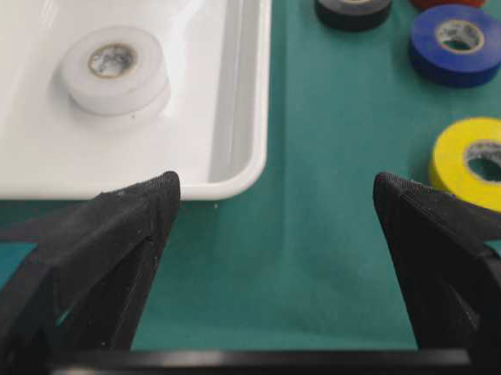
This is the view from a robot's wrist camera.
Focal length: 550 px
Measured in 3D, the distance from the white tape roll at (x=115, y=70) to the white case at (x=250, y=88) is 12 cm.
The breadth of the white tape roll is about 7 cm.
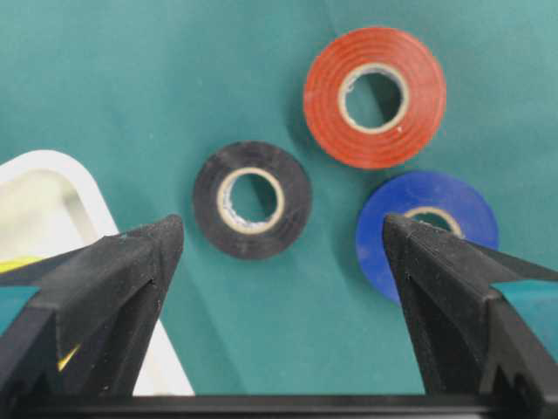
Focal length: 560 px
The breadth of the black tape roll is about 7 cm.
